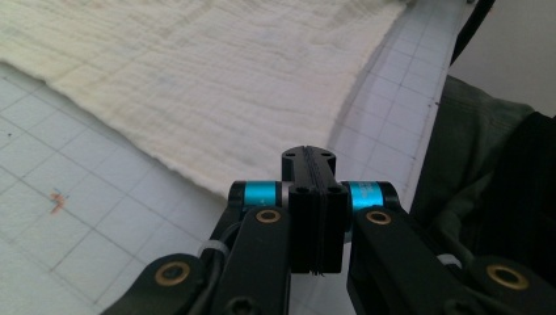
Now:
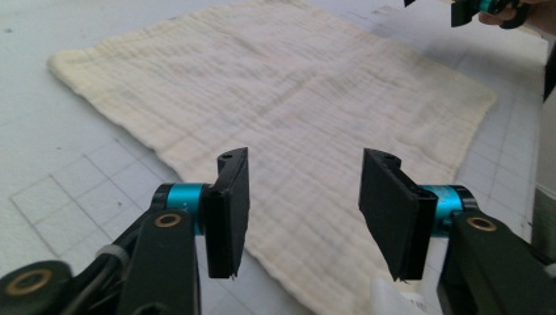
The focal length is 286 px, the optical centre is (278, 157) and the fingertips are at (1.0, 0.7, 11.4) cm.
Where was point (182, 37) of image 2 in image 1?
out of view
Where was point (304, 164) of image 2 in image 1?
[210, 74]
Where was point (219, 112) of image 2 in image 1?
[119, 39]
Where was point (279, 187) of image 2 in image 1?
[182, 95]
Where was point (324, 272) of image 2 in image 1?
[226, 153]
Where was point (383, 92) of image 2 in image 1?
[299, 2]
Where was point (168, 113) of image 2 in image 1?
[60, 45]
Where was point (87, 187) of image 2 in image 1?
out of view
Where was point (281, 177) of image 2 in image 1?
[184, 88]
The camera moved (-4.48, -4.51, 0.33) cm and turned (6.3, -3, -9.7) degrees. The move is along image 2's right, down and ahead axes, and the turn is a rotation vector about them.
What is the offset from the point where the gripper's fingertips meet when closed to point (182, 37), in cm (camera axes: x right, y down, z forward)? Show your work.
Same point in image 1: out of view, so can't triangulate
Estimated depth ~ 27.7 cm
Right of the camera = (x - centre x) * depth / focal length = (182 - 278) * 27.7 / 286 = -9.3 cm
Down from the camera = (y - centre y) * depth / focal length = (37 - 157) * 27.7 / 286 = -11.6 cm
Offset = (right, down, depth) - fingertips = (-9.3, -11.6, 27.7) - (1.0, 0.7, 11.4) = (-10.3, -12.3, 16.3) cm
Between the fingers? no
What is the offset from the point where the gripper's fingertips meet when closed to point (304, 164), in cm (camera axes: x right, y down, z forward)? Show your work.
Same point in image 1: (210, 74)
Lens distortion: small
With the camera's turn undone = (210, 74) rotated by (-6.3, 3, 9.7) degrees = (239, 99)
Shift in x = 239 - 304 = -65 px
Pixels from centre = 239 - 278 = -39 px
Depth = (focal length * move right - pixels from centre * move ahead) / shift = (286 * (-4.48) - (-39) * 0.33) / (-65) = (-1281.28 - (-12.87)) / (-65) = -1268.41 / (-65) = 19.5 cm
Right of the camera = (x - centre x) * depth / focal length = (304 - 278) * 19.5 / 286 = 1.8 cm
Down from the camera = (y - centre y) * depth / focal length = (164 - 157) * 19.5 / 286 = 0.5 cm
Offset = (right, down, depth) - fingertips = (1.8, 0.5, 19.5) - (1.0, 0.7, 11.4) = (0.8, -0.2, 8.1) cm
Between the fingers? no
